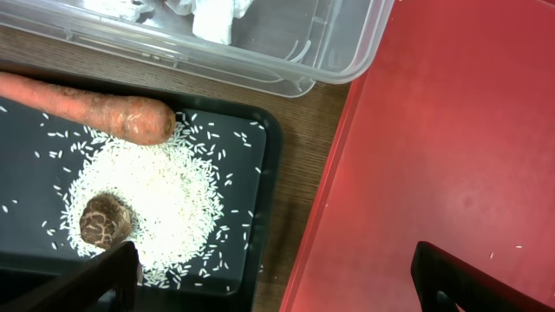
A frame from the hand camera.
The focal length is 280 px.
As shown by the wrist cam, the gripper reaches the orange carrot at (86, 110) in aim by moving up.
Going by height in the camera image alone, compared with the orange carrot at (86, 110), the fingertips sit lower.
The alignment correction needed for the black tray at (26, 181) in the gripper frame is 8.2in to the left and 1.9in down.
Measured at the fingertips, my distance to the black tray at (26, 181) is 9.9in.
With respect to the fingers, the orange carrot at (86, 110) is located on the left.
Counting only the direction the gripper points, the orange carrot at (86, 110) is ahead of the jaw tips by 5.0in.
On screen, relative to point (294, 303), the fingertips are higher.
